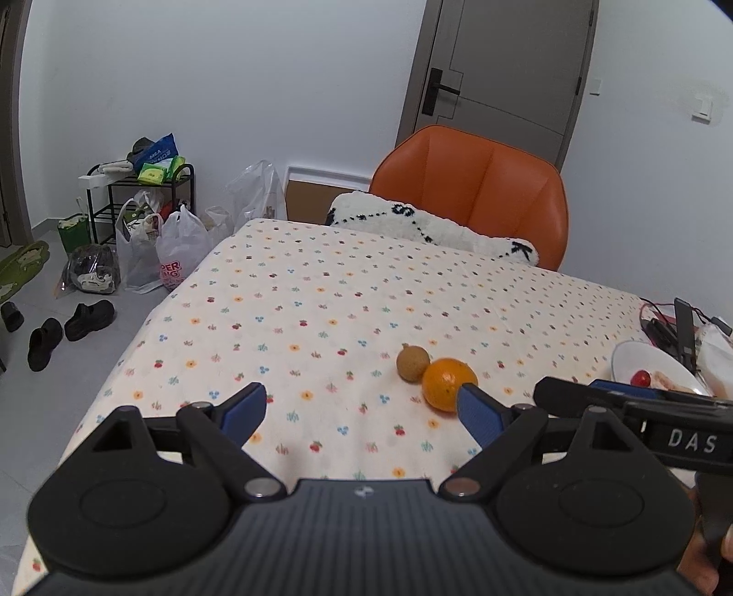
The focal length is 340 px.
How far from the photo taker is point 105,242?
1575mm

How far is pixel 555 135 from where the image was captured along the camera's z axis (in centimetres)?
140.0

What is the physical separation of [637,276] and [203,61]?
2.121 metres

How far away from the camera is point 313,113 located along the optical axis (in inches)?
55.47

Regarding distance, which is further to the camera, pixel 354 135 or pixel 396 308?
pixel 354 135

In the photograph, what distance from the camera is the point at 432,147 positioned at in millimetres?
758

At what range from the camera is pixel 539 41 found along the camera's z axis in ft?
3.668

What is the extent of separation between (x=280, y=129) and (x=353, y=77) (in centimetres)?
42.8

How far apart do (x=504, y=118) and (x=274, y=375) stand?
65.97 inches

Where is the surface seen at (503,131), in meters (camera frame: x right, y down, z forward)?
(0.684, -0.863, 1.421)

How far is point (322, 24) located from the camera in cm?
115.3

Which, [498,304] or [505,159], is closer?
[498,304]

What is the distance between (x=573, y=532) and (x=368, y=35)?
1.709 m

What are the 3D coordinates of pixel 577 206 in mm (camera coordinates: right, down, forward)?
(1026, -482, 1360)

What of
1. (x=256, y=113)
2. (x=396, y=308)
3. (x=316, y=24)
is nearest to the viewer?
(x=396, y=308)

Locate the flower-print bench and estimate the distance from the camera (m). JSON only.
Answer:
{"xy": [321, 294], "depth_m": 0.328}

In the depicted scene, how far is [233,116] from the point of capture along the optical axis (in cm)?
139.5

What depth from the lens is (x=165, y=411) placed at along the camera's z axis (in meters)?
0.187
